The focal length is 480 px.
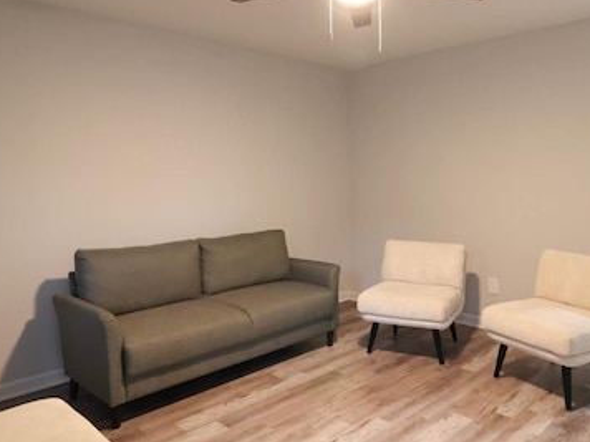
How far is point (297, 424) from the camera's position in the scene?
2.71m

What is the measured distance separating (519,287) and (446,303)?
37.6 inches

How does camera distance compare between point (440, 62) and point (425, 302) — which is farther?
point (440, 62)

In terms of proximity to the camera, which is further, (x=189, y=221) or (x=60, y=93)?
(x=189, y=221)

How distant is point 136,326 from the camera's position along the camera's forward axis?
298 centimetres

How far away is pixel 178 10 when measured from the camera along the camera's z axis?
130 inches

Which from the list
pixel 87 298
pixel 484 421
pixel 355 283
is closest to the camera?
pixel 484 421

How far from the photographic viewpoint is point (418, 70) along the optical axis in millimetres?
4439

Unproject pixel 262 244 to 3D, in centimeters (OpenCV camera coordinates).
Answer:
(-25, 19, 407)

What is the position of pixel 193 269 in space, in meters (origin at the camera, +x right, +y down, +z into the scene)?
(-0.73, 0.35, 3.64)

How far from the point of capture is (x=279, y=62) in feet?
14.8

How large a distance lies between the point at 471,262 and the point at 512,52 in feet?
6.03

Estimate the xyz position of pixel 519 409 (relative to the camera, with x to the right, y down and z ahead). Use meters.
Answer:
(1.29, 1.08, 2.67)

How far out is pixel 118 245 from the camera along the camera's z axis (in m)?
3.66

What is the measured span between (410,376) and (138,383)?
5.54 feet

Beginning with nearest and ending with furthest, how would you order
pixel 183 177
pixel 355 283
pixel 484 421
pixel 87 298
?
pixel 484 421, pixel 87 298, pixel 183 177, pixel 355 283

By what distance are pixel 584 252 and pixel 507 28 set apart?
183 cm

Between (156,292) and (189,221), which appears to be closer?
(156,292)

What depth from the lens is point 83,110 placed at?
3.45 meters

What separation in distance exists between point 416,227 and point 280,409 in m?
2.40

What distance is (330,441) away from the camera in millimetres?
2513

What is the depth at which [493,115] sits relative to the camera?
390cm

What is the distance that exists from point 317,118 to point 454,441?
3345 mm
